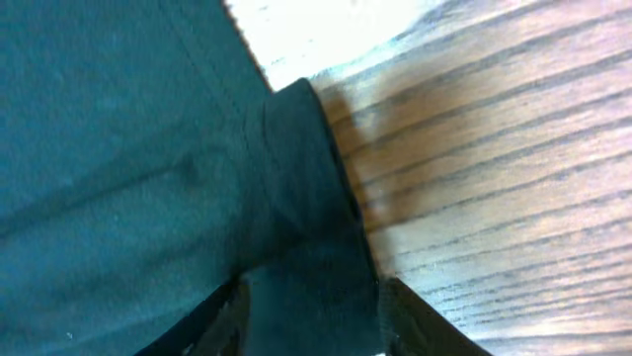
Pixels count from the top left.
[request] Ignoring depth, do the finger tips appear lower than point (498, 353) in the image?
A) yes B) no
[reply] B) no
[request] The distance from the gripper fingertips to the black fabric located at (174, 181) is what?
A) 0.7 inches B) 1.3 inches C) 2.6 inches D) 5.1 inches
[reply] C) 2.6 inches
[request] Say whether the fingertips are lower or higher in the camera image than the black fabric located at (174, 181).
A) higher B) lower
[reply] B) lower
